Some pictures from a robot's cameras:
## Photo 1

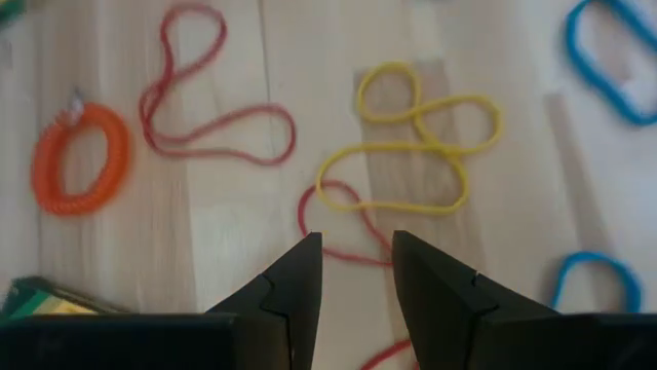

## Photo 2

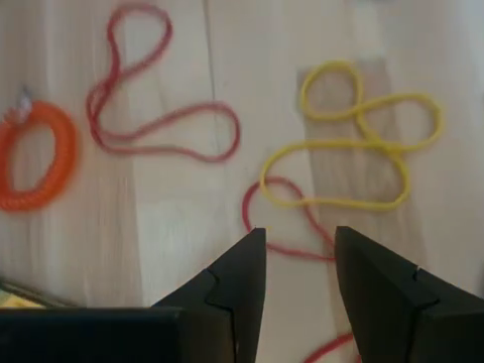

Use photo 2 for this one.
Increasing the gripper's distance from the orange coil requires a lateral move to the right.
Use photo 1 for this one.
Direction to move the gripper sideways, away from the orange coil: right.
